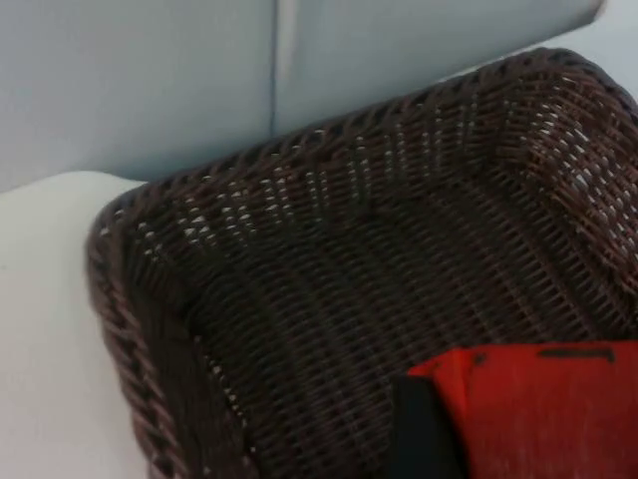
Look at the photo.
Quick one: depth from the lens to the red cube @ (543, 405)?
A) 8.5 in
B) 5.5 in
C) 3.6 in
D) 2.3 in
C)

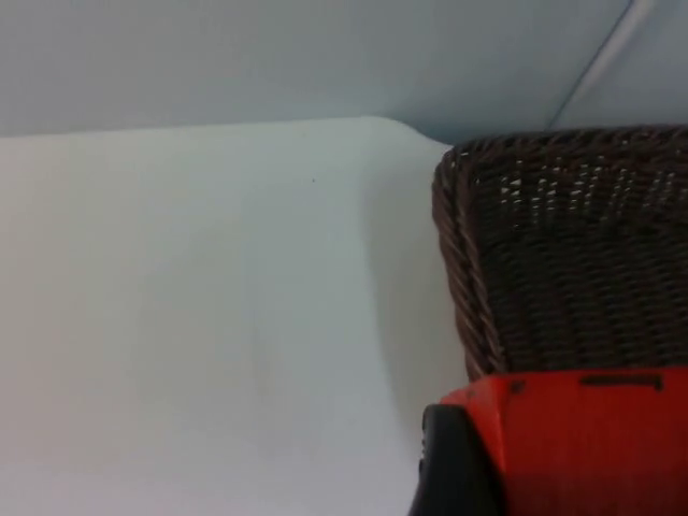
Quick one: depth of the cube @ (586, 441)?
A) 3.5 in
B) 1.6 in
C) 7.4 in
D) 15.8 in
A)

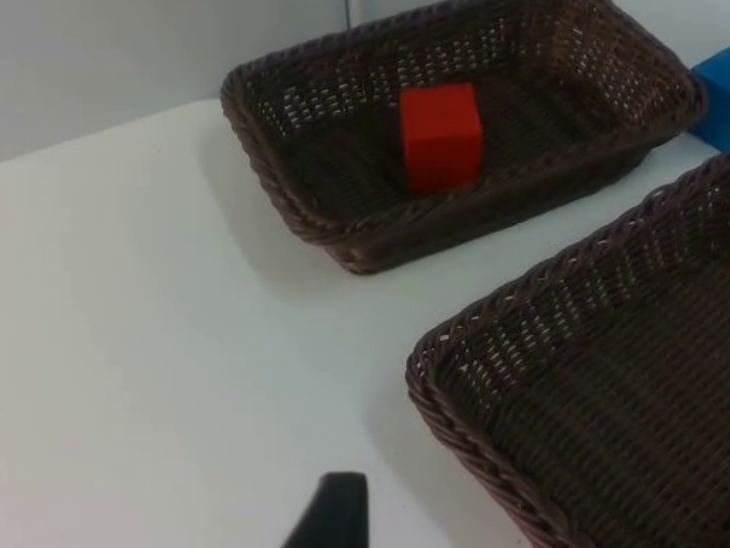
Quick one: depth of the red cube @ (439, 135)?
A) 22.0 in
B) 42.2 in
A)

